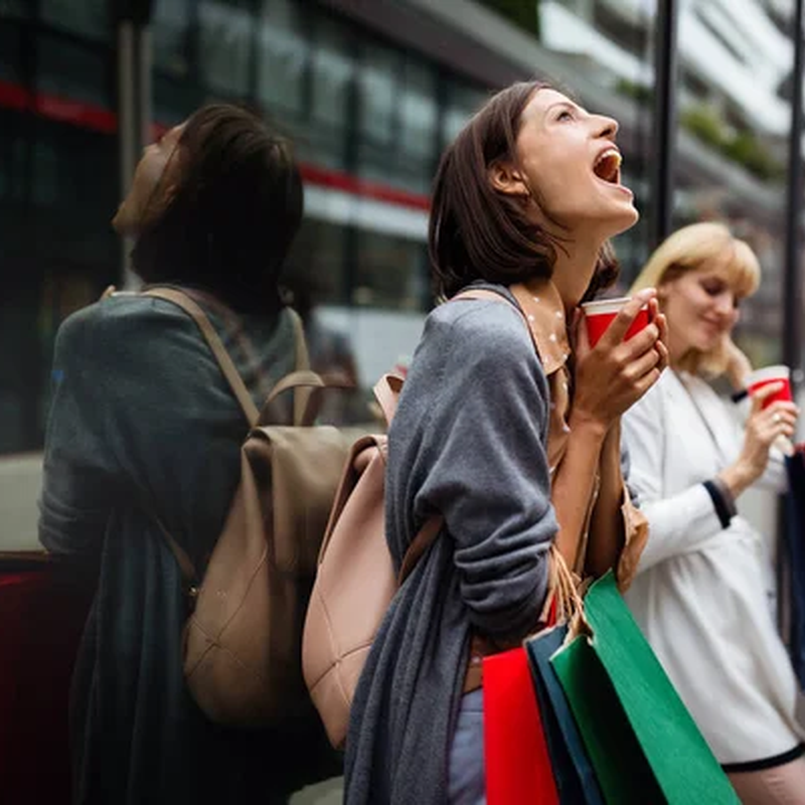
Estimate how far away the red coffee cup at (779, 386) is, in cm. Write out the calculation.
Opposite edges: (747, 386), (792, 386)
Physical span: about 10.0 cm
Apparent span = 792 - 747 = 45 px
Focal length: about 990 px
Distance from the camera = focal length * physical span / apparent span = 990 * 10.0 / 45 = 220.0 cm
